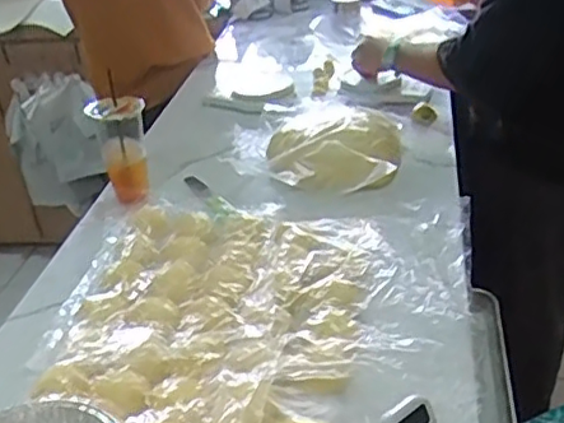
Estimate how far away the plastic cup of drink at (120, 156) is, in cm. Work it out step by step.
Edges: (107, 97), (144, 198)
Real size: about 16.8 cm
Size in the image = sqrt((144 - 107)^2 + (198 - 97)^2) = 108 px
Focal length: about 720 px
Distance = focal length * real size / size in the image = 720 * 16.8 / 108 = 112.0 cm
